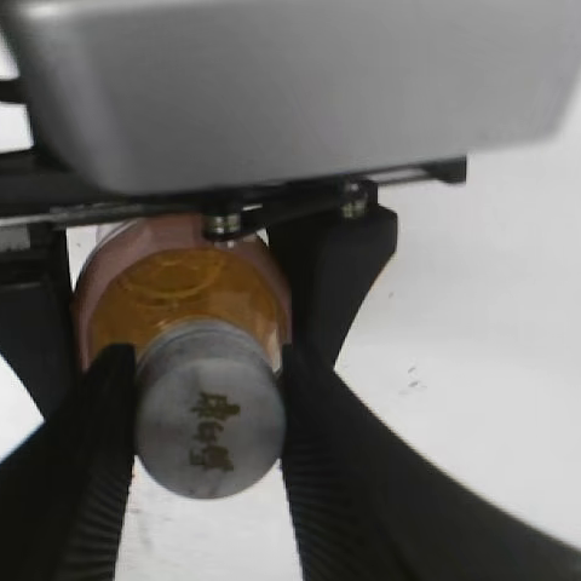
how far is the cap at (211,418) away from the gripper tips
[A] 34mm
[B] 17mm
B

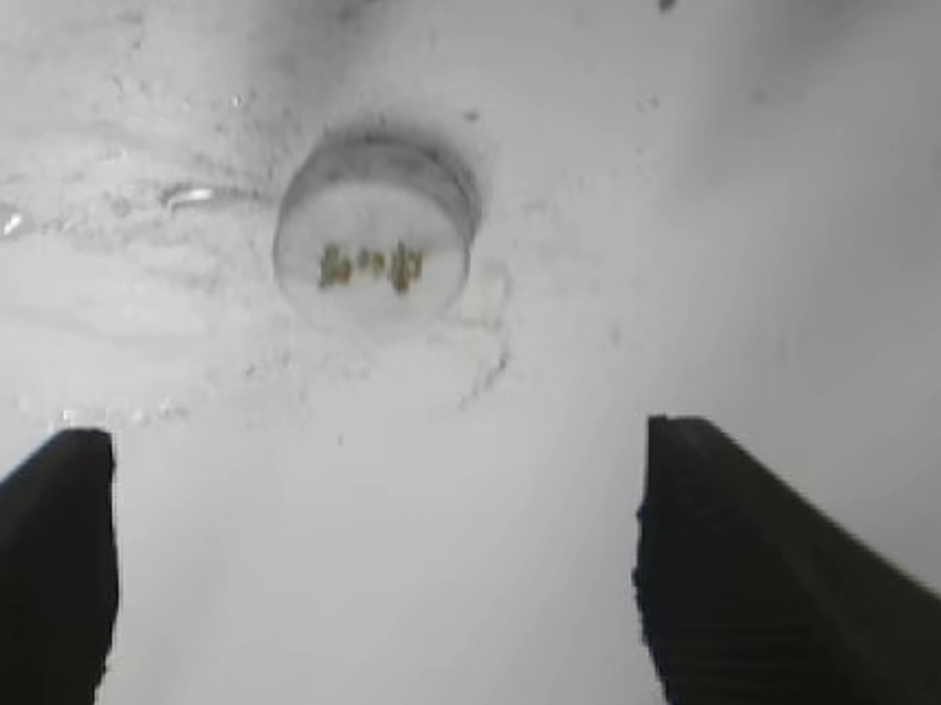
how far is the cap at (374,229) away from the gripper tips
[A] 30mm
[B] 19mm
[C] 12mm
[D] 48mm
D

